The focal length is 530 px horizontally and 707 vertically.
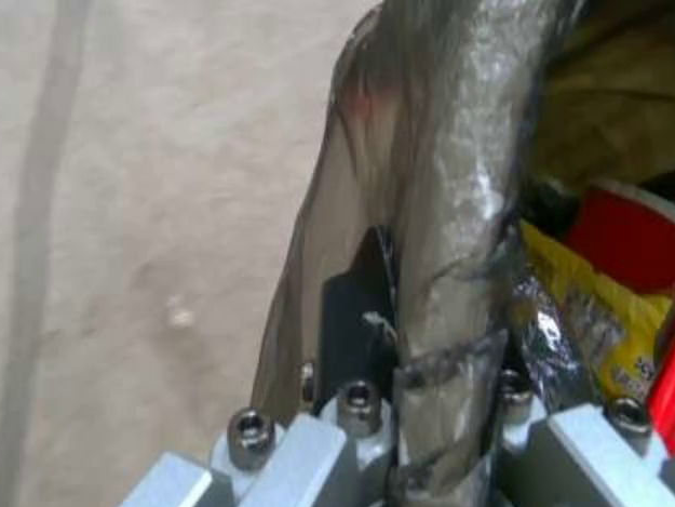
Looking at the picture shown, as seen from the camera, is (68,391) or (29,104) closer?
(68,391)

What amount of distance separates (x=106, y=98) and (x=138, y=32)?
10.4cm

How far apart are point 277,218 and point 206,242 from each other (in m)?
0.07

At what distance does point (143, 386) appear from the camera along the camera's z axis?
17.55 inches

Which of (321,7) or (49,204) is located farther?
(321,7)

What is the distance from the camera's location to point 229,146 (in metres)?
0.59

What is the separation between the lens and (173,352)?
1.520 ft

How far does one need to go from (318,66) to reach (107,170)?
10.54 inches

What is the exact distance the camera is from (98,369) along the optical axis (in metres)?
0.45

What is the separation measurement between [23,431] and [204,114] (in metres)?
0.32

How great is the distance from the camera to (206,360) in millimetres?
461

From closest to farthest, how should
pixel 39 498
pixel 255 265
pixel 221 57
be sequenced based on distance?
1. pixel 39 498
2. pixel 255 265
3. pixel 221 57

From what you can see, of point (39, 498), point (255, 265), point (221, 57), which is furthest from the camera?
point (221, 57)

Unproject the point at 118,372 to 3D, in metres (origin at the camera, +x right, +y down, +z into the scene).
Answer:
(-0.190, 0.077, 0.451)

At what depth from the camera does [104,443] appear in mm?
420

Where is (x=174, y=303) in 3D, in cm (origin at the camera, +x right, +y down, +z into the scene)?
(-15.2, 3.5, 48.6)

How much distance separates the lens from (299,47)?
68.4cm

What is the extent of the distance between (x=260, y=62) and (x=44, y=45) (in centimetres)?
27.8

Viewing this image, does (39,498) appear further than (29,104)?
No

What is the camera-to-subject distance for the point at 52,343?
46.1 centimetres

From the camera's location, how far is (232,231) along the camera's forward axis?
1.741ft

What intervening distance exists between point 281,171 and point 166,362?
201mm

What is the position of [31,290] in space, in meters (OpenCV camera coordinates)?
(-0.288, 0.026, 0.488)
